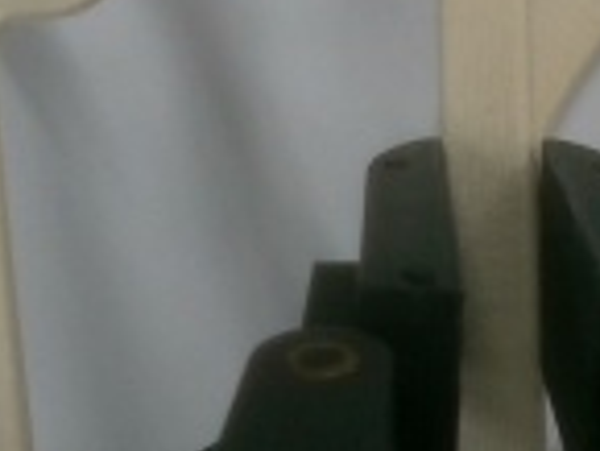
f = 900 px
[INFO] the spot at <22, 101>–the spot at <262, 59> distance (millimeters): 49
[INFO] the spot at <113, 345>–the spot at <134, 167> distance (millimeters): 34
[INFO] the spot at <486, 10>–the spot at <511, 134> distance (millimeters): 13
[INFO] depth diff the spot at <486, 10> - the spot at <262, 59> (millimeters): -79
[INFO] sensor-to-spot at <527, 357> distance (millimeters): 87
